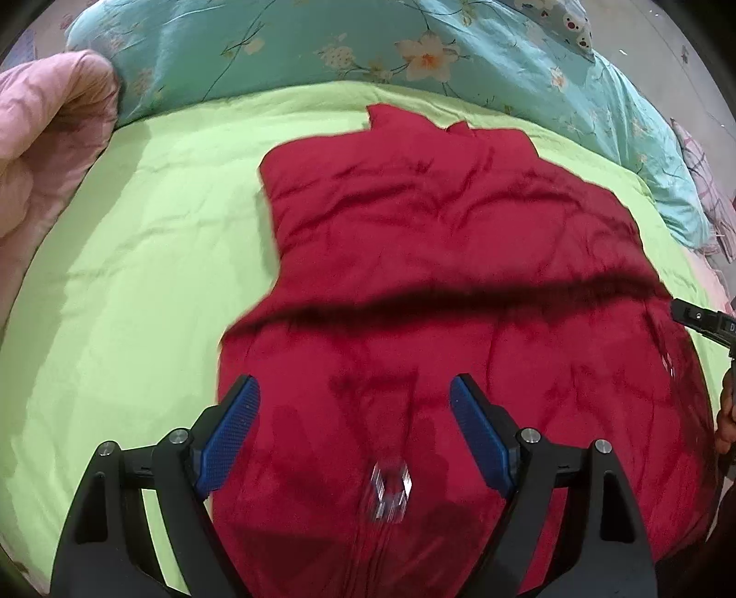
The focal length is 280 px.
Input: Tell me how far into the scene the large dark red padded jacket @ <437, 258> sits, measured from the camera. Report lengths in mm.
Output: Around 155 millimetres.
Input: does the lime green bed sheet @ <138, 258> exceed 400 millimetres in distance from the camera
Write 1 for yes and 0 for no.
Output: 0
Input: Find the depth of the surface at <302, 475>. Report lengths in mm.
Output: Around 110 millimetres.
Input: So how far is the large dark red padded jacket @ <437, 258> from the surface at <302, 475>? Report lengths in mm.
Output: Around 132 millimetres.
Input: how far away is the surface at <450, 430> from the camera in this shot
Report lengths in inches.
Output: Around 5 inches.
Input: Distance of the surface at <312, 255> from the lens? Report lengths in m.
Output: Around 0.17 metres.
